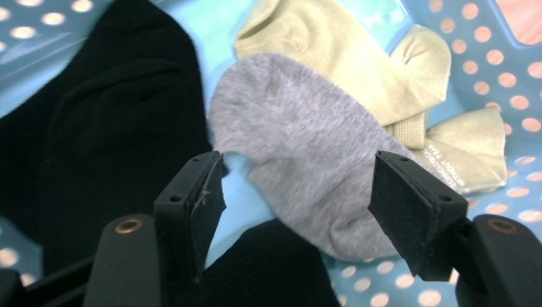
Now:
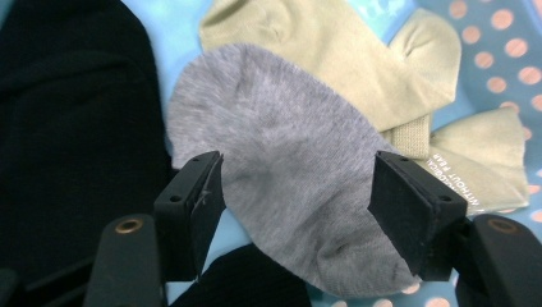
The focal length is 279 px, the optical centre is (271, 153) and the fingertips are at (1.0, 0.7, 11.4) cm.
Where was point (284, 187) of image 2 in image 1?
[304, 169]
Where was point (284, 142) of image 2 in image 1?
[304, 133]
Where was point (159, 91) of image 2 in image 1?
[202, 91]
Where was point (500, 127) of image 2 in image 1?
[485, 123]
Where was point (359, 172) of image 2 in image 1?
[366, 158]
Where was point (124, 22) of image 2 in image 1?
[178, 36]
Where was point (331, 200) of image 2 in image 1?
[342, 182]
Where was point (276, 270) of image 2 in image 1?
[296, 240]
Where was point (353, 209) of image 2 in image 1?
[361, 189]
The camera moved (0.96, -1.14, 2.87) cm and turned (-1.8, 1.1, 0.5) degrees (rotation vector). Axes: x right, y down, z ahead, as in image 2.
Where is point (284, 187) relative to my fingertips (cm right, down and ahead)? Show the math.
Match in image 1: (304, 169)
Lens distortion: small
Without the rotation = (304, 169) rotated by (1.8, -1.1, -0.5) degrees = (299, 160)
Parallax in y = 160 - 187 = -27 px
Pixels from centre = 160 - 153 = 7 px
Depth = (focal length · move down - pixels from centre · move ahead) / parallax = (279 · (-1.14) - 7 · 2.87) / (-27) = (-318.06 - 20.09) / (-27) = -338.15 / (-27) = 12.5 cm
Right of the camera = (x - centre x) · depth / focal length = (284 - 271) · 12.5 / 279 = 0.6 cm
Down from the camera = (y - centre y) · depth / focal length = (187 - 153) · 12.5 / 279 = 1.5 cm
Offset = (right, down, depth) - fingertips = (0.6, 1.5, 12.5) - (1.0, 0.7, 11.4) = (-0.4, 0.8, 1.1) cm
Is that point where the fingertips would close? maybe
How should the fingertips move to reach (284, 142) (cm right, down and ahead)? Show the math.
Match in image 1: (304, 133)
Lens distortion: small
Without the rotation = (304, 133) rotated by (1.8, -1.1, -0.5) degrees = (298, 124)
Parallax in y = 124 - 142 = -18 px
Pixels from centre = 124 - 153 = -29 px
Depth = (focal length · move down - pixels from centre · move ahead) / parallax = (279 · (-1.14) - (-29) · 2.87) / (-18) = (-318.06 - (-83.23)) / (-18) = -234.83 / (-18) = 13.0 cm
Right of the camera = (x - centre x) · depth / focal length = (284 - 271) · 13.0 / 279 = 0.6 cm
Down from the camera = (y - centre y) · depth / focal length = (142 - 153) · 13.0 / 279 = -0.5 cm
Offset = (right, down, depth) - fingertips = (0.6, -0.5, 13.0) - (1.0, 0.7, 11.4) = (-0.4, -1.2, 1.6) cm
Is that point where the fingertips would close? no
